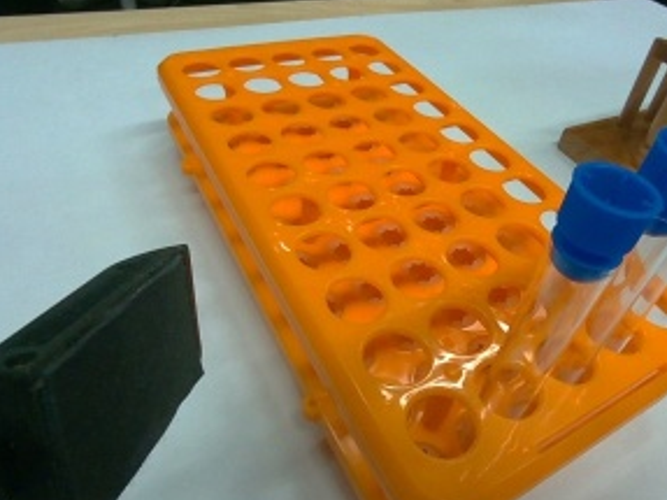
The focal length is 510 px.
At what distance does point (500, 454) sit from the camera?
121 millimetres

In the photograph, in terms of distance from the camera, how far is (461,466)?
119mm

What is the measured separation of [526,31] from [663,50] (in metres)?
0.25

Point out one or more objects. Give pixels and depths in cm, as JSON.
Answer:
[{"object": "tubes", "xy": [603, 215], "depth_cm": 8.2}]

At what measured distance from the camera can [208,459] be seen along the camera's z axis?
16.7 centimetres

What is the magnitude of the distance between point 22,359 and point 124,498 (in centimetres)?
11.7

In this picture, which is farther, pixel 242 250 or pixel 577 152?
pixel 577 152

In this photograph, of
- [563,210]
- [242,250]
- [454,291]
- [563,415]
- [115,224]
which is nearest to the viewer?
[563,210]

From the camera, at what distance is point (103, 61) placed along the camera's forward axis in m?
0.35

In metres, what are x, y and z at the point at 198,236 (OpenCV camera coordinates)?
(-0.060, -0.006, 0.238)

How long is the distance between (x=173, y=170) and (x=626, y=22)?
50.6 cm

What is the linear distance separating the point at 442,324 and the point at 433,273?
0.02 meters

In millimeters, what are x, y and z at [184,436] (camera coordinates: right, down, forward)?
(-48, 61, 172)

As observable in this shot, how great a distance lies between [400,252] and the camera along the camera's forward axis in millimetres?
169

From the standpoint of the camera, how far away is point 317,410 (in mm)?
158

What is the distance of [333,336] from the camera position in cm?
14.3

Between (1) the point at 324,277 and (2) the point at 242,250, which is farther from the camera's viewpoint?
(2) the point at 242,250

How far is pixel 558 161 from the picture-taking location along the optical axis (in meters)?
0.30
